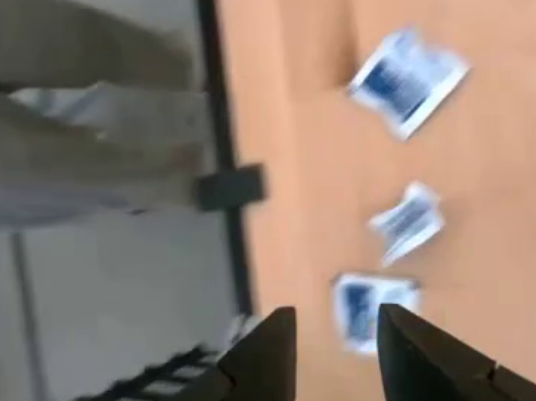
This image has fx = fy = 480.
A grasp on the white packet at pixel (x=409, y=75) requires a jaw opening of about 1.8 inches.
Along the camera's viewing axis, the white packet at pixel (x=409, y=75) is 10.0 inches out.
